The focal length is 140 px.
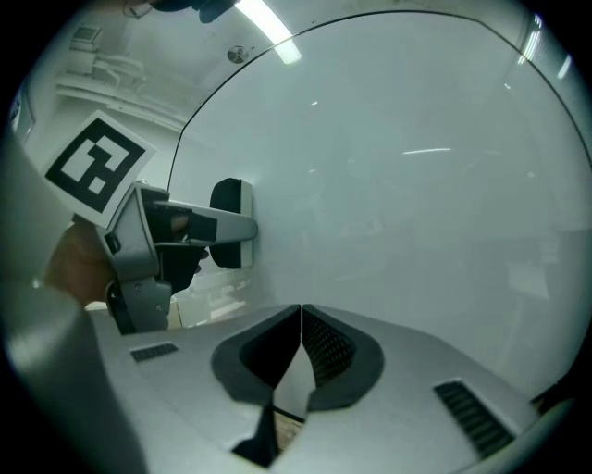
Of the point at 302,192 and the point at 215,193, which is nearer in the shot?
the point at 302,192

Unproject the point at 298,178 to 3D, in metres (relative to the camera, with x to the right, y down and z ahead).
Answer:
(0.000, -0.060, 0.140)

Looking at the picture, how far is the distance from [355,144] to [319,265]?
0.389ft

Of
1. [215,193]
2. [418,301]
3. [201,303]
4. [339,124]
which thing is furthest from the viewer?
[201,303]

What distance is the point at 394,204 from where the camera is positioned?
98mm

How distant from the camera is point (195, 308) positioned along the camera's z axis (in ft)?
0.862

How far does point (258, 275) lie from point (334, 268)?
0.093 meters

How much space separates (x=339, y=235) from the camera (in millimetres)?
119

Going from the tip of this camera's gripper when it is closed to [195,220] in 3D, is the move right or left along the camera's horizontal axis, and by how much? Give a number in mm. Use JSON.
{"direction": "left", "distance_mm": 76}

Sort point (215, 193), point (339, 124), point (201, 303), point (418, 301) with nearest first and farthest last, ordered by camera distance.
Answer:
point (418, 301), point (339, 124), point (215, 193), point (201, 303)

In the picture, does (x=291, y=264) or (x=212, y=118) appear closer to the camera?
(x=291, y=264)

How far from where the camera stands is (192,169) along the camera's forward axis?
0.286 m

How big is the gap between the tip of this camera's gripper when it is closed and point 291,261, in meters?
0.043

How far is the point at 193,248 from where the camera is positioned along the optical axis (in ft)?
0.381

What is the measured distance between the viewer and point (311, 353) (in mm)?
83

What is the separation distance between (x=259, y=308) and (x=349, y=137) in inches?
8.54

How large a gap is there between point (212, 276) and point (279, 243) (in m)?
0.160

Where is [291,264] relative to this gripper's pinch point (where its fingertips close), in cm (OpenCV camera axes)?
(0.0, -2.4, 3.4)

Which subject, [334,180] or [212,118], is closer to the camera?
[334,180]

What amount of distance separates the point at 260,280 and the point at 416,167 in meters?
0.196

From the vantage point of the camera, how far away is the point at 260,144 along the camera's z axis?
0.558ft

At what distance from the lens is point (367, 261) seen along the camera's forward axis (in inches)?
4.21

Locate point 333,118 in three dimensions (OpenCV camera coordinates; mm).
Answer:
(37, -127, 122)

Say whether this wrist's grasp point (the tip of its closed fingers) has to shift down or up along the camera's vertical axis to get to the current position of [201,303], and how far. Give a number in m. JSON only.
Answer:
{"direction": "down", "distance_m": 0.090}

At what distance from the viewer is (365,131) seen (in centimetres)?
10.7

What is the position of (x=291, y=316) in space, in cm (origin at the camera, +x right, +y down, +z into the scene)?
(-0.5, 5.6, 9.0)

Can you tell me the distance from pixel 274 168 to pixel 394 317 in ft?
0.635
